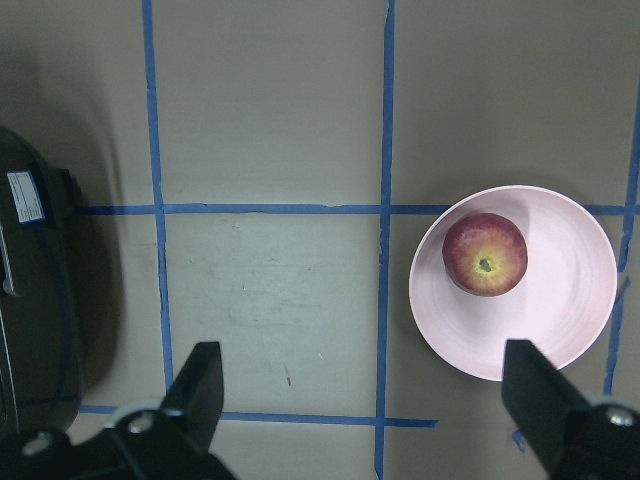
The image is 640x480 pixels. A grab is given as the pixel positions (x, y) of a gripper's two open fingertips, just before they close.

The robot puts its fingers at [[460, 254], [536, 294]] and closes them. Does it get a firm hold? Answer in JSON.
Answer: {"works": false, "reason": "finger_hits_object"}

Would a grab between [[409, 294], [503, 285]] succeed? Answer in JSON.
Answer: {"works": false, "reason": "finger_hits_object"}

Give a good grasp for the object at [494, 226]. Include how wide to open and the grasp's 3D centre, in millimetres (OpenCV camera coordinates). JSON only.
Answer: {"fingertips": [[449, 288], [516, 216]], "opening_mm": 90, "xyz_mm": [143, 14, 436]}

